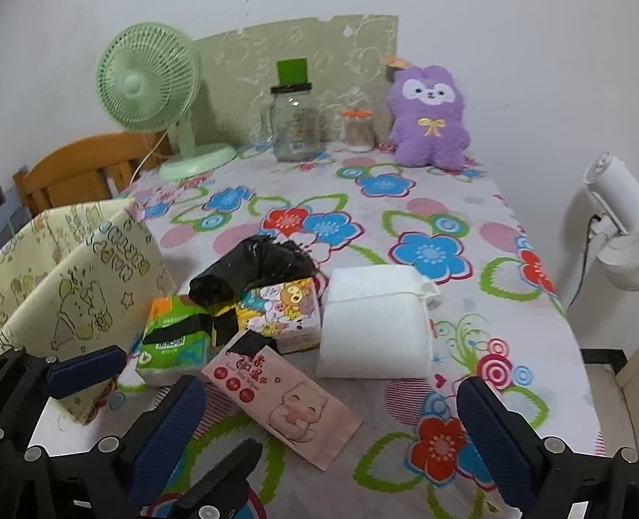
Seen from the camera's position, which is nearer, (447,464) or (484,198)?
(447,464)

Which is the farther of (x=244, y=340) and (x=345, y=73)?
(x=345, y=73)

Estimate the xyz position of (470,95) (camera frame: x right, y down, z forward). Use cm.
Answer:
(29.9, -34.2, 51.3)

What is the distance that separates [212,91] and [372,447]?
0.74 m

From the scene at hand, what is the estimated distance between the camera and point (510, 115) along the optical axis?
509 mm

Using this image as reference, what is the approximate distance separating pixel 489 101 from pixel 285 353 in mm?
618

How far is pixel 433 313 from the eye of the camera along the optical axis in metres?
0.23

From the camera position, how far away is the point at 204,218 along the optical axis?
0.39 meters

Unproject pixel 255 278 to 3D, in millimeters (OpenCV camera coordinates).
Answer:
(-49, 14, 234)

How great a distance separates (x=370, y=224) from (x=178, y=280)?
21.0 cm

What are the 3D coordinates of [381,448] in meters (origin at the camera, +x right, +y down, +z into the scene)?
(0.034, 0.104, 0.146)

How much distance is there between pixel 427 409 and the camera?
0.532 feet

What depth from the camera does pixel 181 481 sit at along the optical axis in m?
0.13

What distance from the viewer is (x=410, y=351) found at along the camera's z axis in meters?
0.17

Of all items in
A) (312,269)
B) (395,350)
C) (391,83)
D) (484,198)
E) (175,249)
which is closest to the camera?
(395,350)

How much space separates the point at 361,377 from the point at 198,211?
13.18 inches

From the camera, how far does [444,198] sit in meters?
0.39

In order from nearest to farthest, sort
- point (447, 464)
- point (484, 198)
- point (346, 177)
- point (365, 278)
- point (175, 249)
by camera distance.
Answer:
point (447, 464), point (365, 278), point (175, 249), point (484, 198), point (346, 177)

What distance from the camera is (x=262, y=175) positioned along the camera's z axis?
1.632ft

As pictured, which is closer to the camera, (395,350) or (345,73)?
(395,350)

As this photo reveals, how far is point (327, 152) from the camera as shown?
577mm

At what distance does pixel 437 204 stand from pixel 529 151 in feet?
1.27

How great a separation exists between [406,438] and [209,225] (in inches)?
12.79
